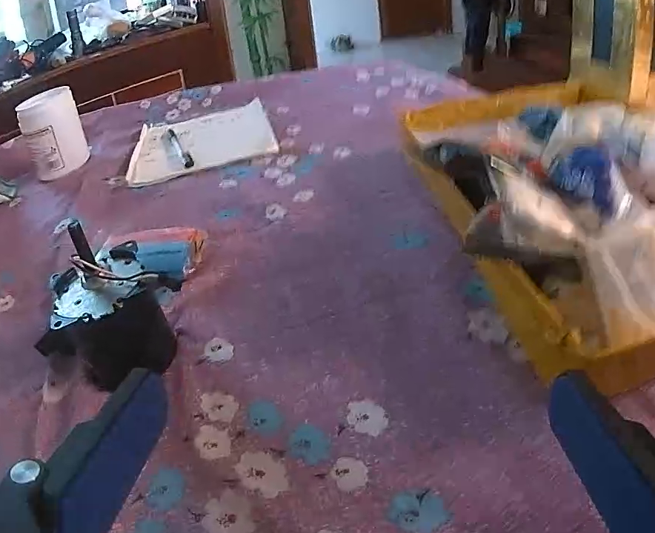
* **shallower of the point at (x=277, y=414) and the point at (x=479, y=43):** The point at (x=277, y=414)
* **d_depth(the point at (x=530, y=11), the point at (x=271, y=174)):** 249.5 centimetres
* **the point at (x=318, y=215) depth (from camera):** 35.6 centimetres
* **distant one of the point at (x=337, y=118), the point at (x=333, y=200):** The point at (x=337, y=118)
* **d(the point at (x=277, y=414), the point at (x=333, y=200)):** 20.7 centimetres
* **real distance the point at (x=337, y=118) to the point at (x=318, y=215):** 23.7 centimetres
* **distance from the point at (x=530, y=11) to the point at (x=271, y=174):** 354.7 centimetres
